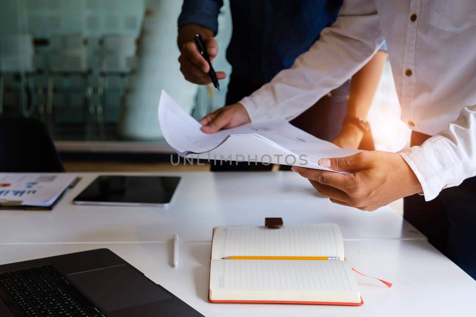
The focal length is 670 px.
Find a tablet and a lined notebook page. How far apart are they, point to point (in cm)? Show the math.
Tablet: pixel (129, 190), depth ≈ 136.3 cm
Lined notebook page: pixel (283, 276), depth ≈ 96.6 cm
Gap across the image ≈ 30.6 cm
Depth gap = 136.3 - 96.6 = 39.7 cm
Straight-line distance = √(gap across the image² + depth gap²) = √(30.6² + 39.7²) = 50.1 cm
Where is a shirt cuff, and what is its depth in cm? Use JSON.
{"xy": [434, 166], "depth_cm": 95.7}
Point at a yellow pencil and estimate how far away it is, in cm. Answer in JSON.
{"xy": [282, 257], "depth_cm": 102.4}
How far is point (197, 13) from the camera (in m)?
1.568
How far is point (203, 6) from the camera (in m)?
1.573
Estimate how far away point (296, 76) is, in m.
1.281
